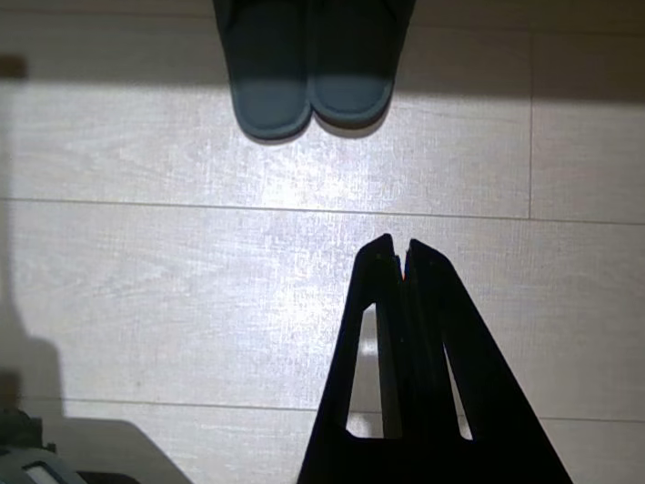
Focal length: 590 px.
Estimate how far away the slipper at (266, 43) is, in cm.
59.7
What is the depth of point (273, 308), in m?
0.585
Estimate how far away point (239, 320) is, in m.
0.584
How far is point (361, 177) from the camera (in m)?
0.595
